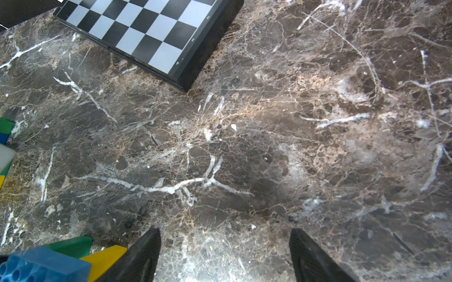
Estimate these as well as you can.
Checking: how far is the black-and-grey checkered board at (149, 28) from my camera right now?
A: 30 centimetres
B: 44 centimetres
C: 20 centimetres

C

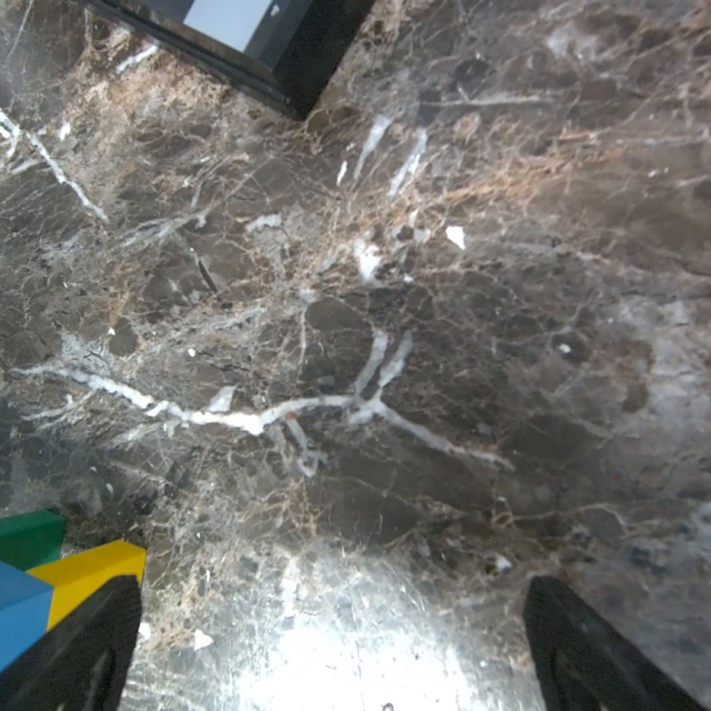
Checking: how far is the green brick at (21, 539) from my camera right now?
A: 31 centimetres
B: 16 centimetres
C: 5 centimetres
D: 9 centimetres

B

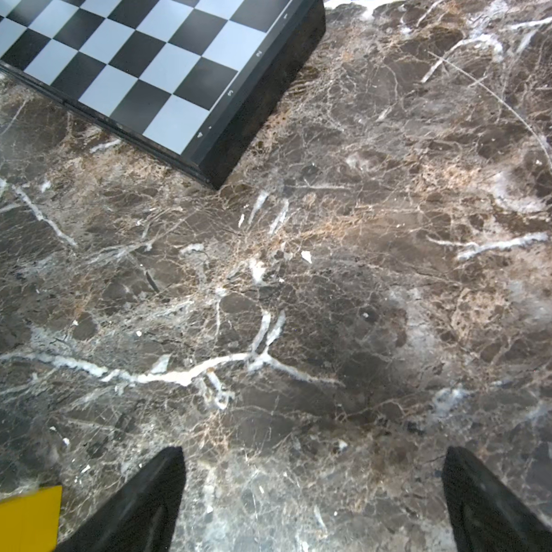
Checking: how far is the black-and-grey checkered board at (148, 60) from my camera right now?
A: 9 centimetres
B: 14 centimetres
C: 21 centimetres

C

